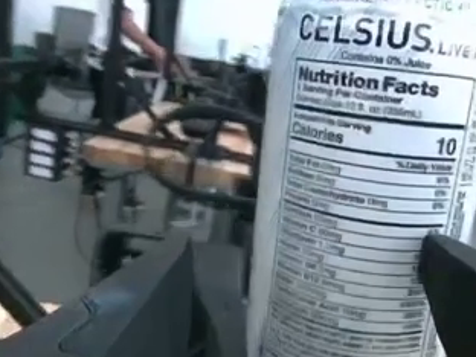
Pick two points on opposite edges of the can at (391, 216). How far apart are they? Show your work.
Actual size ~ 5.0 cm
Edges: (259, 203), (469, 225)
Size in pixels = sqrt((469 - 259)**2 + (225 - 203)**2) = 211 px
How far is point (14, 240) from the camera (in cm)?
247.6
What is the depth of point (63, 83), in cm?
172.8
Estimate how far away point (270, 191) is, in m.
0.12
